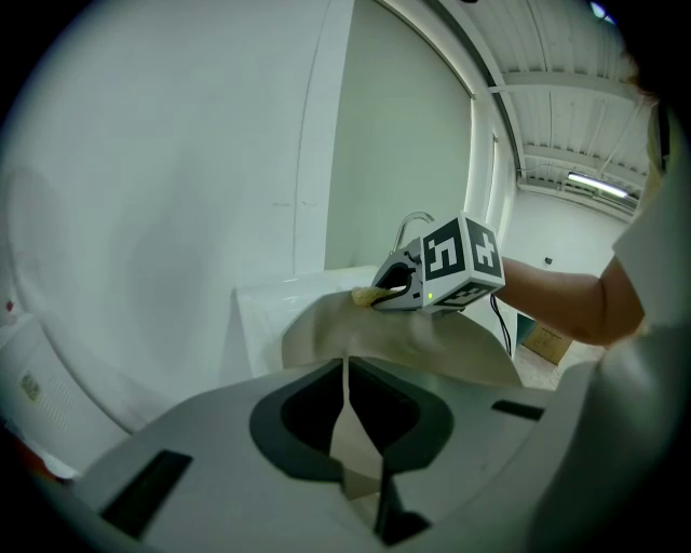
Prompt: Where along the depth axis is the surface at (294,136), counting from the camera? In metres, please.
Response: Roughly 0.32 m from the viewpoint.

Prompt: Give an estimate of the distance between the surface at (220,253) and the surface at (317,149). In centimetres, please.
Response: I'd say 36 cm.

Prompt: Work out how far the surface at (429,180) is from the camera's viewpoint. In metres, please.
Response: About 0.88 m.

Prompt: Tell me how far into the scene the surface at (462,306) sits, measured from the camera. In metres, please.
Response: Looks like 0.17 m.

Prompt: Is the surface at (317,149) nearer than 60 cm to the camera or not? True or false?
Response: True

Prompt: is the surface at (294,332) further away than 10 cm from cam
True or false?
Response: True

